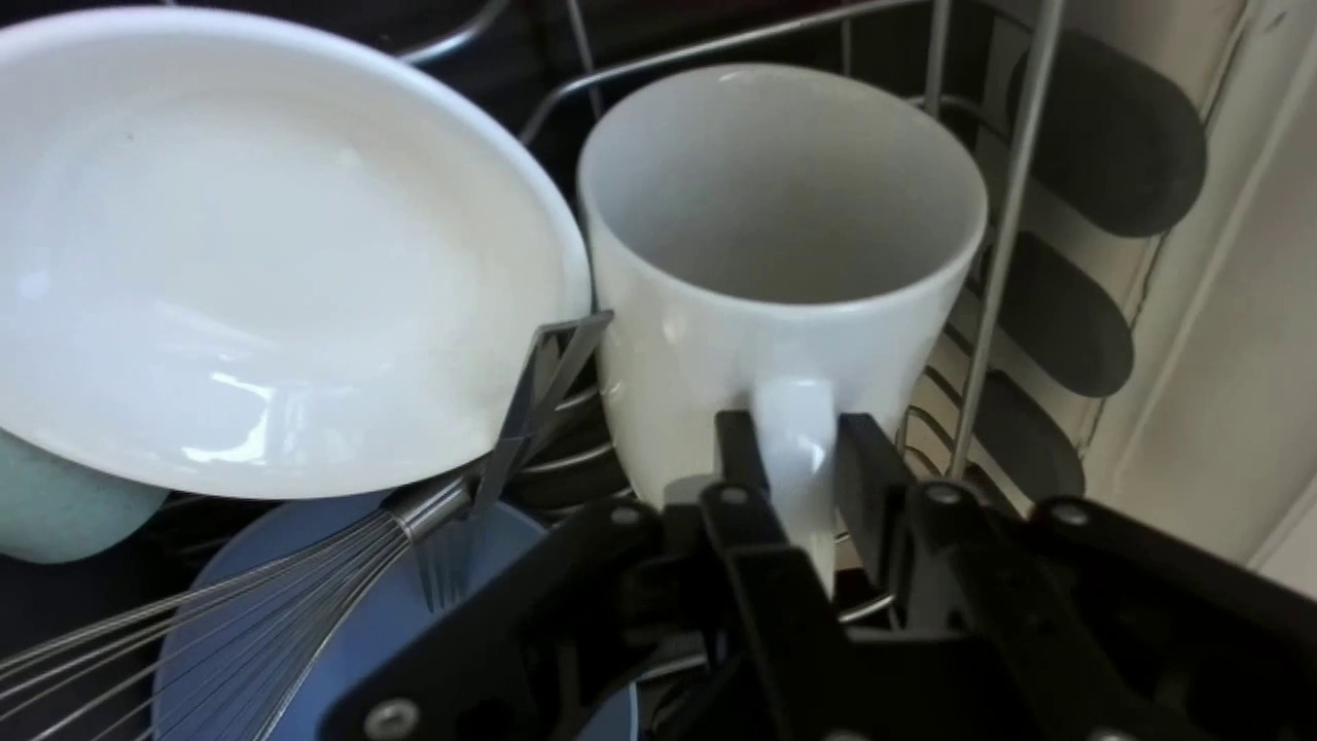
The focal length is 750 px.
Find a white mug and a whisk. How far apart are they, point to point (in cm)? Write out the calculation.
White mug: pixel (669, 360), depth ≈ 16.8 cm
Whisk: pixel (309, 587), depth ≈ 24.6 cm
Difference in the image plane ≈ 13.7 cm
Depth difference = 24.6 − 16.8 = 7.8 cm
Straight-line distance = √(difference in the image plane² + depth difference²) = √(13.7² + 7.8²) = 15.8 cm
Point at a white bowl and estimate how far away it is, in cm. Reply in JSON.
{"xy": [257, 257], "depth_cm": 17.7}
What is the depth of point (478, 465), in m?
0.242
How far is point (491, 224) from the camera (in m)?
0.170
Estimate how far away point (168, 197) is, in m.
0.159
